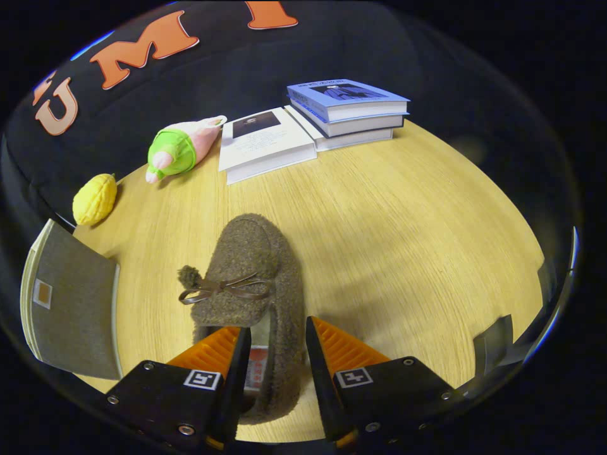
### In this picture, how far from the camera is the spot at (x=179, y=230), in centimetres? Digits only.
29.2

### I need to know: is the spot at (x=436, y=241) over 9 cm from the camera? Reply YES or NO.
YES

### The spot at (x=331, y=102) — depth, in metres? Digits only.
0.265

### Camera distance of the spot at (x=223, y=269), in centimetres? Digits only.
15.7

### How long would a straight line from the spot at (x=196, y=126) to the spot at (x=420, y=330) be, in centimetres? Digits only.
50.4

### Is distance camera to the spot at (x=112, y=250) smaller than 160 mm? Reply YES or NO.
NO

